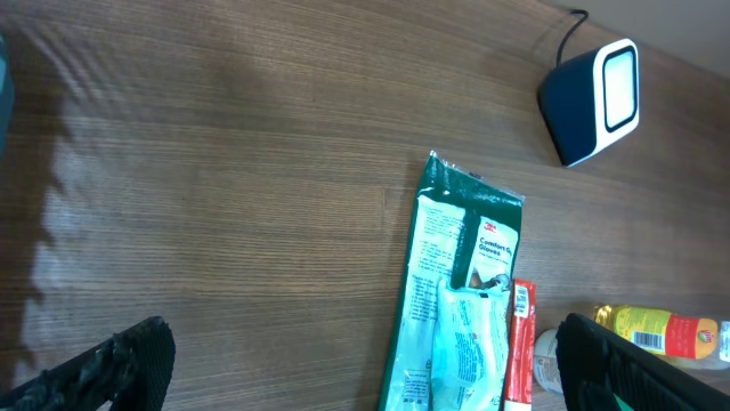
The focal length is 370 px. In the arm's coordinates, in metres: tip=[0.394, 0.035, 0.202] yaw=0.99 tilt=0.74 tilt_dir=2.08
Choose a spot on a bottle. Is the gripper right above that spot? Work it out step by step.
Bottle: pixel (686, 338)
Going straight down, the gripper lands at: (258, 294)
Offset right in the picture: about 0.400 m
Offset up in the picture: about -0.045 m
Picture right, in the arm's axes = (cos(yaw), sin(yaw)) = (cos(0.99), sin(0.99)) = (0.549, 0.836)
Picture up, in the arm's axes = (-sin(yaw), cos(yaw)) = (-0.836, 0.549)
Move = offset right * picture right + offset up * picture up = 0.400 * (0.549, 0.836) + (-0.045) * (-0.836, 0.549) = (0.257, 0.310) m
New position = tip + move = (0.394, 0.035) + (0.257, 0.310) = (0.651, 0.345) m
Distance to move = sqrt(0.257^2 + 0.310^2) = 0.403 m
Lined up (within 0.02 m)? 0.403 >= 0.02, so no
